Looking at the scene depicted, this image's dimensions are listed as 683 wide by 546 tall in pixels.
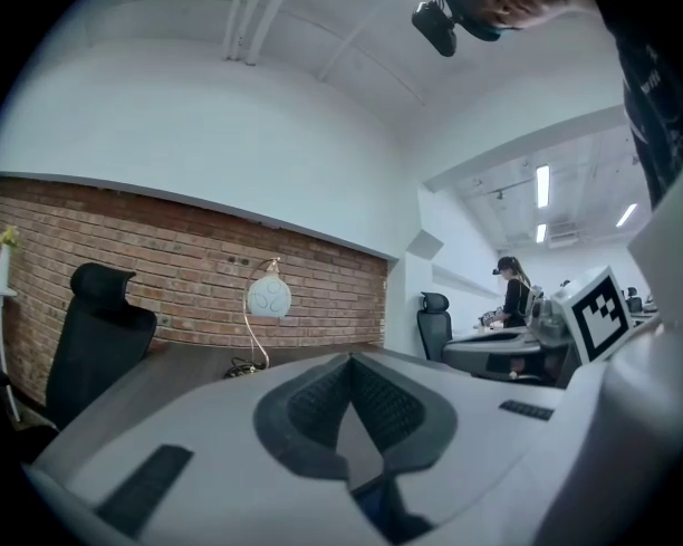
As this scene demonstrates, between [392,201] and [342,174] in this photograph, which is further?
[392,201]

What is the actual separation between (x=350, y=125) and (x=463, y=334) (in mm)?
2294

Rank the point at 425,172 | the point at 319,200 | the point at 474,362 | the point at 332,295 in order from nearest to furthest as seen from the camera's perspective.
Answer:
the point at 474,362 → the point at 319,200 → the point at 332,295 → the point at 425,172

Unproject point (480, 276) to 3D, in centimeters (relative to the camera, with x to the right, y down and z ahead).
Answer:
(253.4, 6.4, 253.3)

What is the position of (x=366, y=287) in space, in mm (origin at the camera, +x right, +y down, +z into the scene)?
(185, 108, 1227)

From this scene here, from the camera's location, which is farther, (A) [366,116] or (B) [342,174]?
(A) [366,116]

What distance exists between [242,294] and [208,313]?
7.69 inches

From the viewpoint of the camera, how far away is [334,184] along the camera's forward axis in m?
1.009

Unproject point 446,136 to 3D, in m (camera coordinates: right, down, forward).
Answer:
(0.924, -1.212, 1.084)

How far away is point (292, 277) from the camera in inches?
37.05

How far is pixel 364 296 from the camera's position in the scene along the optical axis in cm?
120.7

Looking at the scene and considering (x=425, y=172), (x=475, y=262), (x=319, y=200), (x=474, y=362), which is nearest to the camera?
(x=474, y=362)

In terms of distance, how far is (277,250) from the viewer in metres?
0.907

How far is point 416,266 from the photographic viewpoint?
1.296 m

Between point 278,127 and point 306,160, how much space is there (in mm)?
294

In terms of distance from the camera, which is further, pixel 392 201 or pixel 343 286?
pixel 392 201

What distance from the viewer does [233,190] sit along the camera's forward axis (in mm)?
684

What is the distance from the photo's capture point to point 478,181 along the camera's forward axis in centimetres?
207.9

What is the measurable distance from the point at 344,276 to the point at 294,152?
2.800 ft

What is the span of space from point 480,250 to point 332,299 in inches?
132.78

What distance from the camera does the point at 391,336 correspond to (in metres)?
1.216

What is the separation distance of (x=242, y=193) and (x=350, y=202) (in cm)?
65.6

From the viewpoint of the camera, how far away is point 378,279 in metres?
1.302
